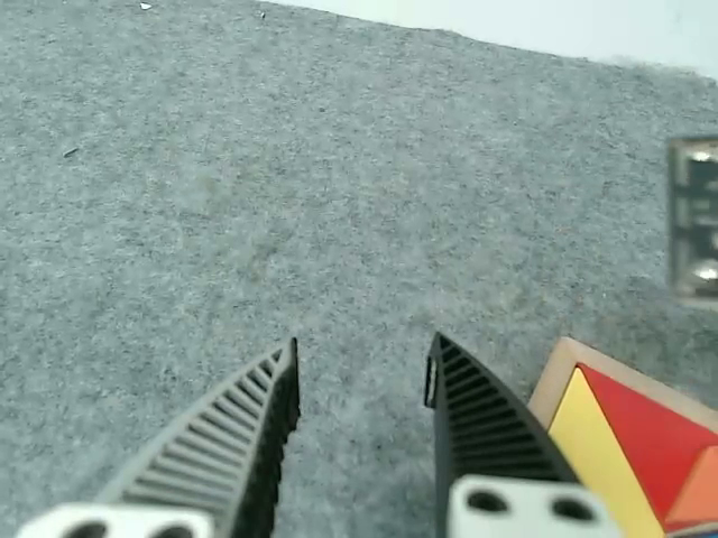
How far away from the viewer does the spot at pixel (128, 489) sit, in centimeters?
7.9 centimeters
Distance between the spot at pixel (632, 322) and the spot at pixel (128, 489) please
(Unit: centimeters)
20.9 centimeters
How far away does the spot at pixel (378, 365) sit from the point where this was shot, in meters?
0.211 meters
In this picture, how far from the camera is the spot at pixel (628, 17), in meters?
0.334 meters
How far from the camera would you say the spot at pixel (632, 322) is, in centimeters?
21.9 centimeters
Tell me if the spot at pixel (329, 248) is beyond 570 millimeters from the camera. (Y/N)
N
